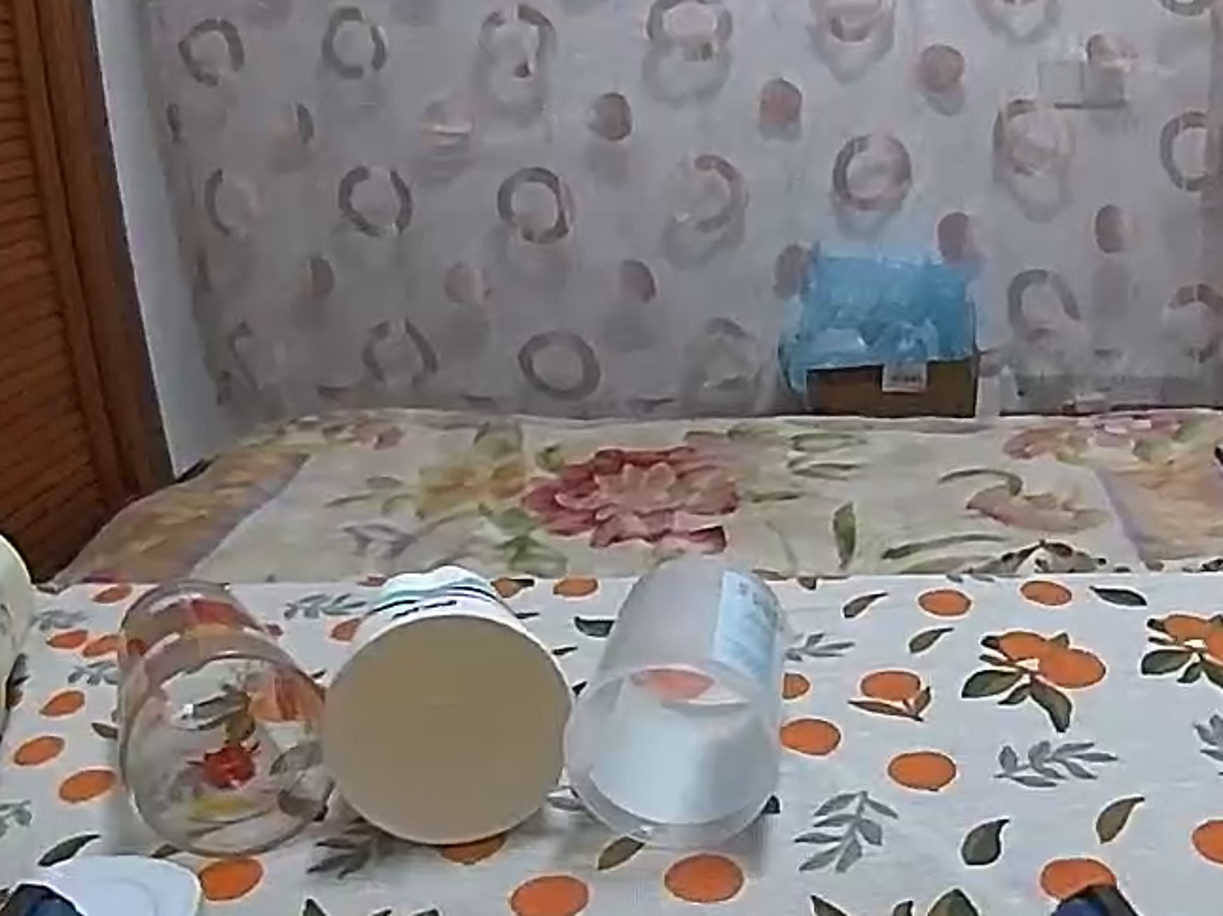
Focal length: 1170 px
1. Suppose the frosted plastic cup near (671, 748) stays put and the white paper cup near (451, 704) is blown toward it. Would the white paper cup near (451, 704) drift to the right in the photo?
Yes
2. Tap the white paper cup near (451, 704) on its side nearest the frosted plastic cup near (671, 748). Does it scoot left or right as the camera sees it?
Left
